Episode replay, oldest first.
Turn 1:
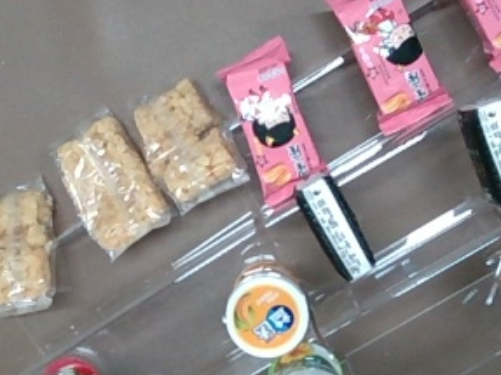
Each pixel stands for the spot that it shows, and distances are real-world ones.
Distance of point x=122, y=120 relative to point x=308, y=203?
~22.1 cm
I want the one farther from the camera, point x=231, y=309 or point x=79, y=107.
point x=79, y=107
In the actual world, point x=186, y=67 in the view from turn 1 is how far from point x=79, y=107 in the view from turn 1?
~10.2 cm
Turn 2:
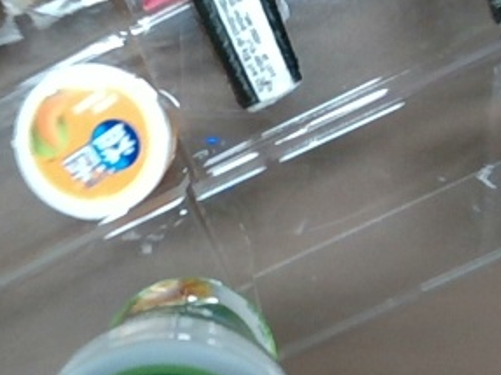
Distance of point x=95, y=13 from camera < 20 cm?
no
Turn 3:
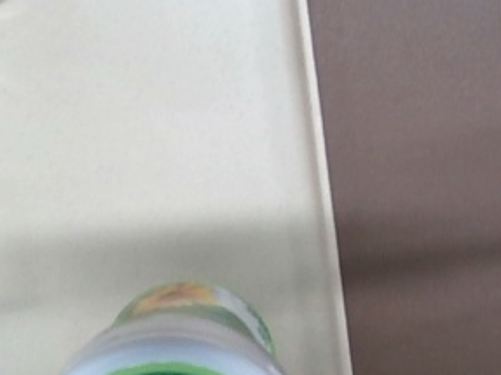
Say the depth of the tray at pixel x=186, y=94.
~26.2 cm
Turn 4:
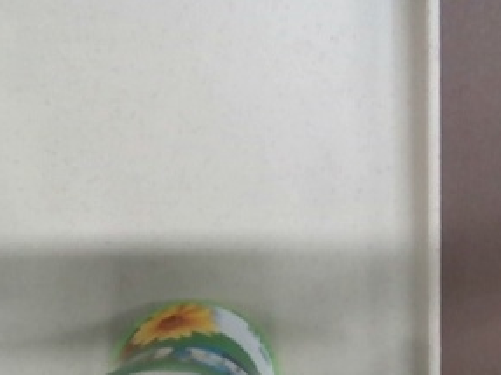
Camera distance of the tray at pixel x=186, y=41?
~19.1 cm
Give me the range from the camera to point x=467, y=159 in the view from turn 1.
~60.0 cm
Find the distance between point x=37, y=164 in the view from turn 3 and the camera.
~26.9 cm
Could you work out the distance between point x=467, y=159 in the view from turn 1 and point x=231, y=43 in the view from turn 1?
~23.0 cm
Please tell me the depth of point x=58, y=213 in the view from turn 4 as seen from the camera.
~19.5 cm
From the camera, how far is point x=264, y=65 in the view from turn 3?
~25.9 cm
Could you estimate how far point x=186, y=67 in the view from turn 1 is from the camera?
~60.3 cm
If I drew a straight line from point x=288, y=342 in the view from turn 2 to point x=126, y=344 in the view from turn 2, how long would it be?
~31.6 cm
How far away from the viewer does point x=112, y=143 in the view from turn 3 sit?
~26.6 cm
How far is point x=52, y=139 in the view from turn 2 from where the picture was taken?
~24.1 cm
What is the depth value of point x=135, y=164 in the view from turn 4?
~19.4 cm
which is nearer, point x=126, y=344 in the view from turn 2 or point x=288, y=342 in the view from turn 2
point x=126, y=344 in the view from turn 2
